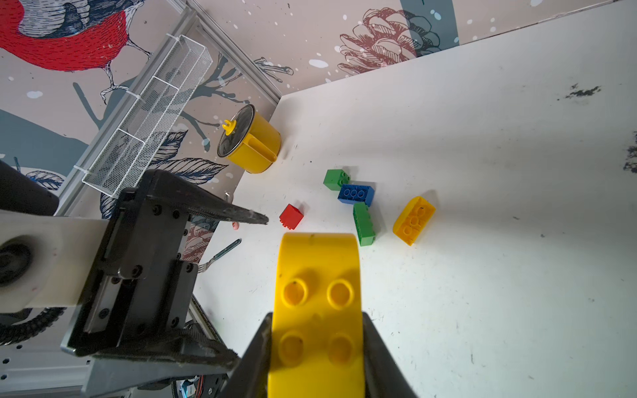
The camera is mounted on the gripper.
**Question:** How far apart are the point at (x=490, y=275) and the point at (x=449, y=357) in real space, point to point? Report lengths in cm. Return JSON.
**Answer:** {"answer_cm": 10}

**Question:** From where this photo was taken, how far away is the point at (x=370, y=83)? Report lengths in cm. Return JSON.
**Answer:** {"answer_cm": 56}

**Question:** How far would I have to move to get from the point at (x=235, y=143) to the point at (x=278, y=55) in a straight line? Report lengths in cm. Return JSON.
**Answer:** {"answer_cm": 31}

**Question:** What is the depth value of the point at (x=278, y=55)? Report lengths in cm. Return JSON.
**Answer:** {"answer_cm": 71}

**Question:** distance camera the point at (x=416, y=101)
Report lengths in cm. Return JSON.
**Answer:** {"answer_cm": 44}

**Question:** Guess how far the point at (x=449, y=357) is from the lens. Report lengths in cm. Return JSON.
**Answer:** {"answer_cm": 26}

